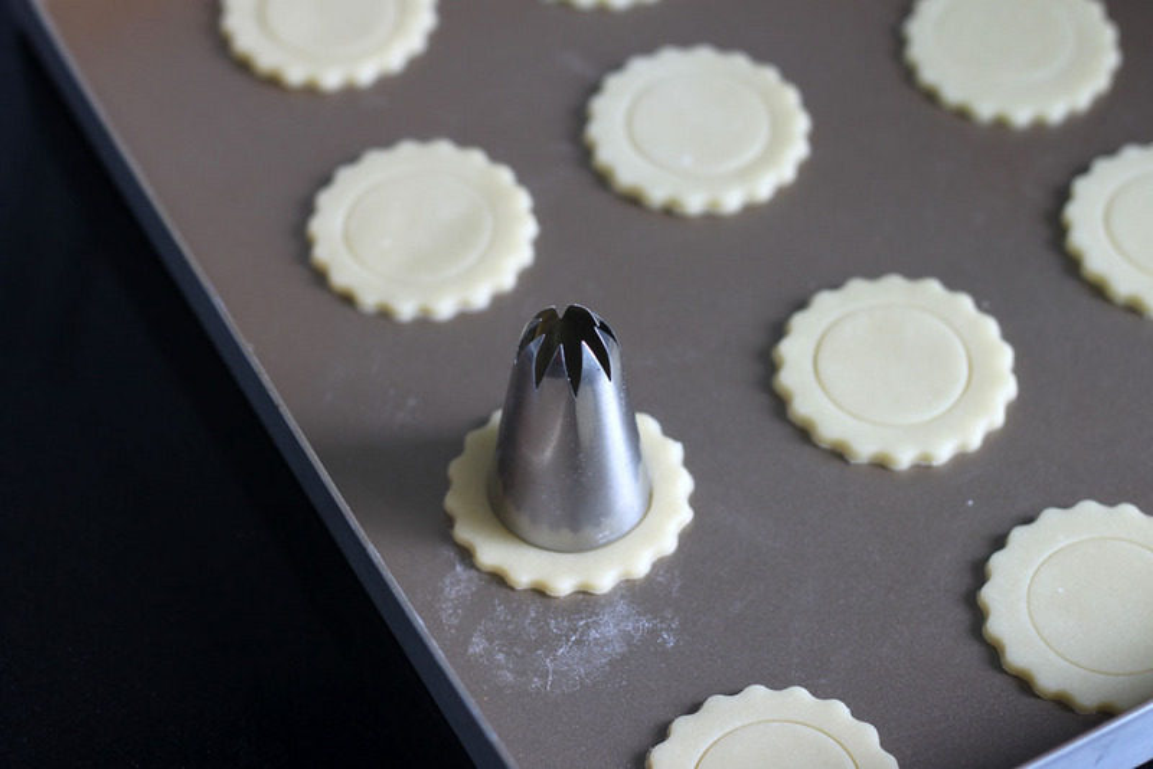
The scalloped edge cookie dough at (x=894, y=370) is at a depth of forty centimetres.
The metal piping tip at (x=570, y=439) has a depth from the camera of thirty-six centimetres.
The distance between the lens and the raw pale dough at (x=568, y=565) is thirty-seven centimetres.
